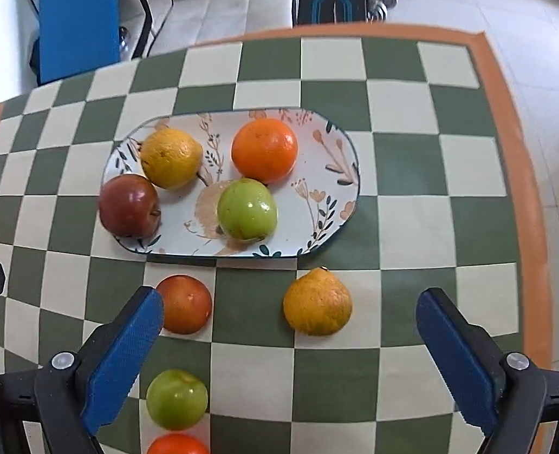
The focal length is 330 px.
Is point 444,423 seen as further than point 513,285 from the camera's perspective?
No

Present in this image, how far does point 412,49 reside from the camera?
0.38m

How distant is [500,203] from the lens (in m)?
0.31

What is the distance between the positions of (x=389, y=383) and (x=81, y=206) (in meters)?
0.40

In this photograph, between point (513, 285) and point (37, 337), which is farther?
point (37, 337)

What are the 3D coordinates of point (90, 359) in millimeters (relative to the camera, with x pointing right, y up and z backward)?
(-49, -35, -72)

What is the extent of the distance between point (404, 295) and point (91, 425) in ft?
0.96

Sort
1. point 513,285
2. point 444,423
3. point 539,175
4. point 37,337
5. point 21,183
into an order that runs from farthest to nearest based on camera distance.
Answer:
1. point 539,175
2. point 21,183
3. point 37,337
4. point 513,285
5. point 444,423

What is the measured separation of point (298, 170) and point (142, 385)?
283 mm

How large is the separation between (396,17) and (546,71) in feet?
2.78

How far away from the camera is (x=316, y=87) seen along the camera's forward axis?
37.3 cm

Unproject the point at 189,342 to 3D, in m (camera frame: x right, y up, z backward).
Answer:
(-0.090, -0.117, -0.314)

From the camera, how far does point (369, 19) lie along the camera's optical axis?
120.9cm

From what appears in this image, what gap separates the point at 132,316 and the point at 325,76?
369 mm

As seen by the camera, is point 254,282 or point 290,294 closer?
point 290,294

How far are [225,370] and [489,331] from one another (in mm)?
267

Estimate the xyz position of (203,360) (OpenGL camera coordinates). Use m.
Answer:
(-0.075, -0.133, -0.308)

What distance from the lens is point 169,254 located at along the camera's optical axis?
0.31 m

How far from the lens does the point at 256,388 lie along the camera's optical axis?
296mm

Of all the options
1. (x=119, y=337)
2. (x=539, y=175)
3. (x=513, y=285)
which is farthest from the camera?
(x=539, y=175)

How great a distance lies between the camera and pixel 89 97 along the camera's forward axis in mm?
418

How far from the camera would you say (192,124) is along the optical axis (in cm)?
35.4

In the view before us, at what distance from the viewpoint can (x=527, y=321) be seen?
27.4 cm
